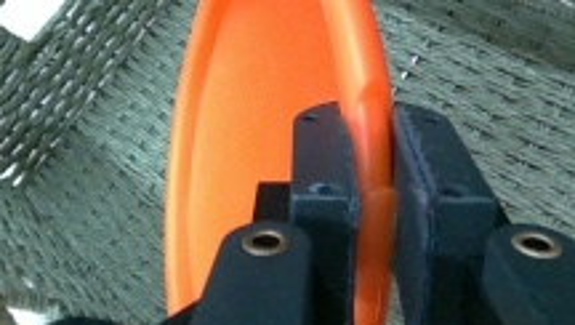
Input: Give the 3D distance separating the surface at (515, 147) and the orange plate located at (278, 147). [metres] Format: JSON
Output: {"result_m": 0.126}
Input: How far from the surface at (195, 81) is the surface at (520, 14), in metres? Format: JSON
Output: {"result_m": 0.171}
Input: In this image, is the surface at (195, 81) over 0.5 metres away from the camera? Format: JSON
Output: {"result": false}
Input: How far is the orange plate located at (278, 147) from me, looking through this camera, in metres? Format: JSON
Output: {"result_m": 0.208}
Input: Tell me the distance between the camera and the surface at (520, 14). [metres] Format: JSON
Output: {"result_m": 0.288}
Input: Compute the depth of the surface at (102, 123) in camera coordinates. [metres] Format: JSON
Output: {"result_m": 0.390}
Input: Are the camera and the surface at (549, 281) less than 0.15 metres apart? Format: JSON
Output: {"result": true}
Input: Tell me the distance between the camera and the surface at (379, 251). [metres] Format: JSON
Output: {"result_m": 0.092}
